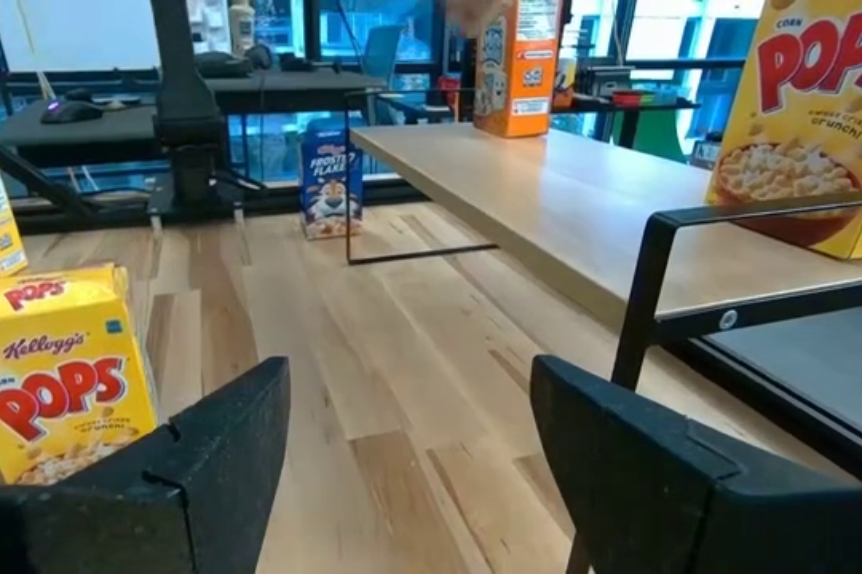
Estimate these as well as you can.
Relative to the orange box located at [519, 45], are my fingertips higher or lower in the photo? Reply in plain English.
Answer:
In the photo, the fingertips appear lower than the orange box located at [519, 45].
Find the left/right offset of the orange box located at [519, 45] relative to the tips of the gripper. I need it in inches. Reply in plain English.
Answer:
The lateral move that lines the hand up with the orange box located at [519, 45] is 4.5 in to the right.
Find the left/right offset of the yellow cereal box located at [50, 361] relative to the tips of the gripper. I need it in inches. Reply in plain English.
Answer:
The lateral move that lines the hand up with the yellow cereal box located at [50, 361] is 6.2 in to the left.
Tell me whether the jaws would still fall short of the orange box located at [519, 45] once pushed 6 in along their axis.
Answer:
Yep.
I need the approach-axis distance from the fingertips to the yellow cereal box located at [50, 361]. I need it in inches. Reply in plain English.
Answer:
To be level with the yellow cereal box located at [50, 361], the gripper must still advance 4.5 in.
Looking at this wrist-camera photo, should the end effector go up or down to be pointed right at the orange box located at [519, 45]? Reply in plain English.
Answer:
To aim directly at the orange box located at [519, 45], the end effector must shift, in its own camera frame, up.
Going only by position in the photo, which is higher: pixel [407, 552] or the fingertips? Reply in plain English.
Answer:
In the photo, the fingertips appear higher than pixel [407, 552].
